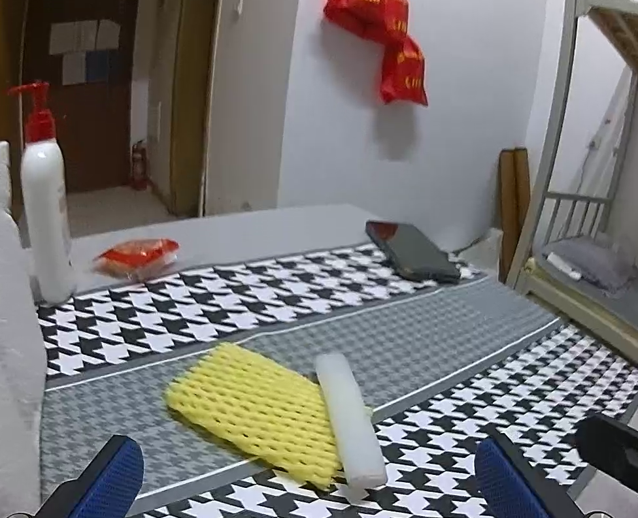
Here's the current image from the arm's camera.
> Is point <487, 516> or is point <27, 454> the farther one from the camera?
point <487, 516>
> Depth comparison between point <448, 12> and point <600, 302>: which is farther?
point <448, 12>
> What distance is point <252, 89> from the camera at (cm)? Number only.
152.0
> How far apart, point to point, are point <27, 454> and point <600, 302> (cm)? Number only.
147.4
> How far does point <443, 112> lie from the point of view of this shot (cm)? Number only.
170.7
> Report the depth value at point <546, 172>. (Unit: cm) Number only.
119.8
